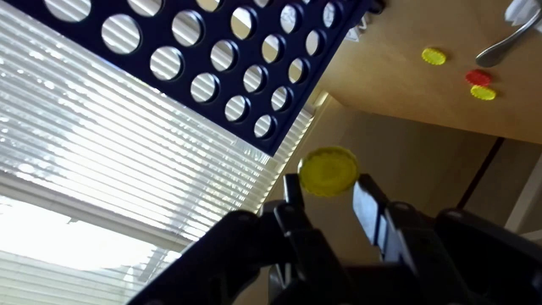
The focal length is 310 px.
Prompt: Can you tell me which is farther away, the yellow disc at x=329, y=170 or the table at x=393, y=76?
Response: The table is more distant.

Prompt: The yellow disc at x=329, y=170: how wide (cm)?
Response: It measures about 3.0 cm.

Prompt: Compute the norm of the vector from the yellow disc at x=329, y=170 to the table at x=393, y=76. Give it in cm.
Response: Around 50.9 cm, point to point.

